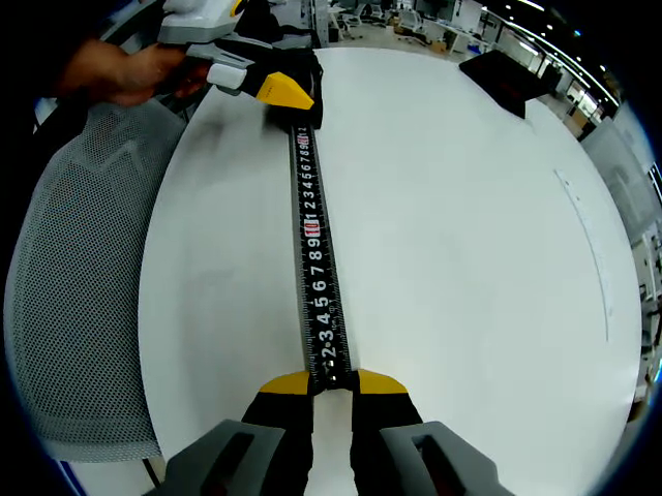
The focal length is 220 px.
Is the distance from the camera to point (205, 228) smaller than the distance from the camera to point (435, 417)?
No.
Say whether point (331, 410) is located less than 6.7 centimeters from the camera that shot this.
No.
Looking at this photo, what's the depth of point (411, 313), in cm?
About 13.6 centimeters.
